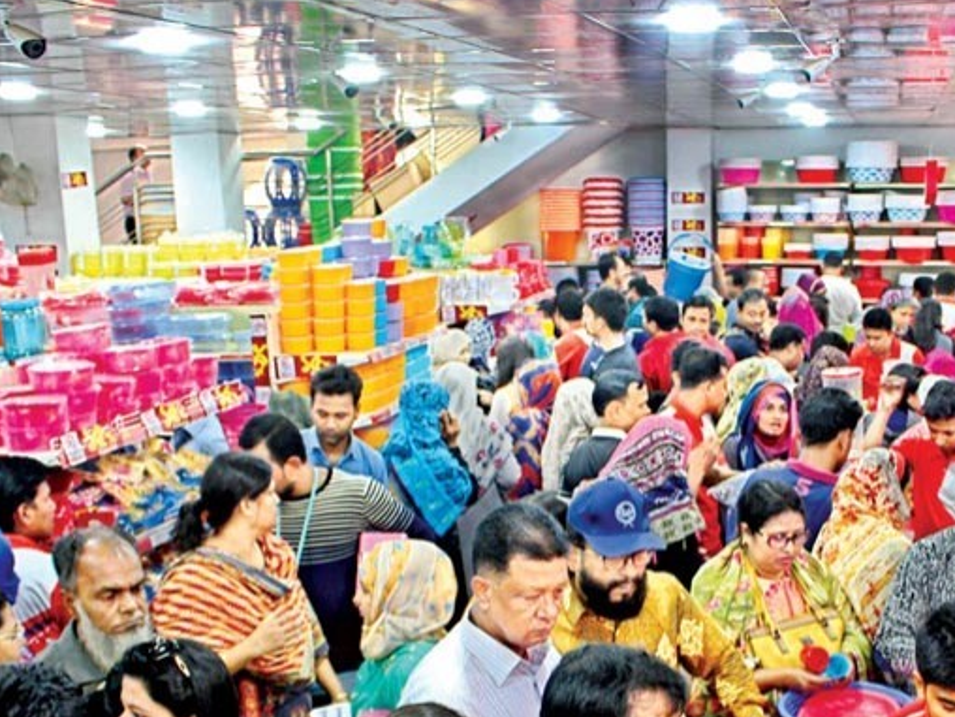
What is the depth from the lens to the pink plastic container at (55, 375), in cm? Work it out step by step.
Opposite edges: (24, 374), (94, 376)
Real span across the view ≈ 27.9 cm
Span in pixels = √((94 − 24)² + (376 − 374)²) = 70 px
Focal length ≈ 1370 px
Distance from the camera = focal length × real span ÷ span in pixels = 1370 × 27.9 ÷ 70 = 546.0 cm
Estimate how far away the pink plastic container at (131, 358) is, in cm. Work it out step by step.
Opposite edges: (98, 364), (157, 355)
Real span across the view ≈ 26.0 cm
Span in pixels = √((157 − 98)² + (364 − 355)²) = 60 px
Distance from the camera = focal length × real span ÷ span in pixels = 1370 × 26.0 ÷ 60 = 593.7 cm
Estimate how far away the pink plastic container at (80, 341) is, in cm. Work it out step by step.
Opposite edges: (49, 348), (111, 340)
Real span across the view ≈ 29.8 cm
Span in pixels = √((111 − 49)² + (348 − 340)²) = 63 px
Distance from the camera = focal length × real span ÷ span in pixels = 1370 × 29.8 ÷ 63 = 648.0 cm
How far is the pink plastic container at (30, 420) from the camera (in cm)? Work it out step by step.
Opposite edges: (0, 423), (69, 423)
Real span across the view ≈ 25.6 cm
Span in pixels = 69 − 0 = 69 px
Distance from the camera = focal length × real span ÷ span in pixels = 1370 × 25.6 ÷ 69 = 508.3 cm
